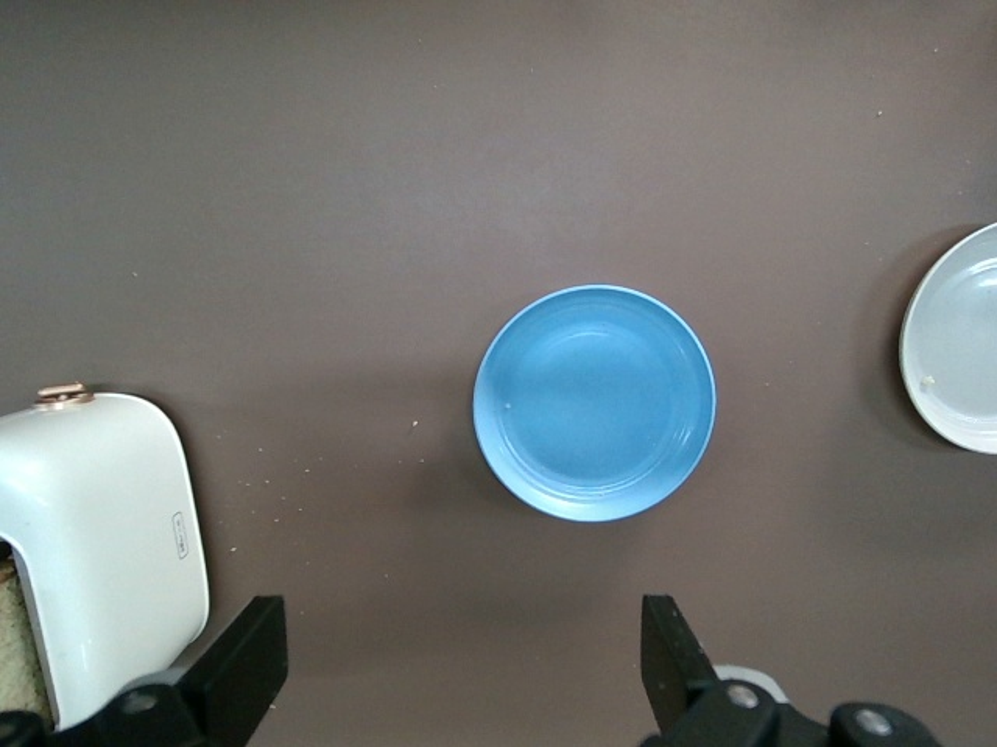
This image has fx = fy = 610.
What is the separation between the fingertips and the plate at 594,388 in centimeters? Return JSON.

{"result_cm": 36.1}

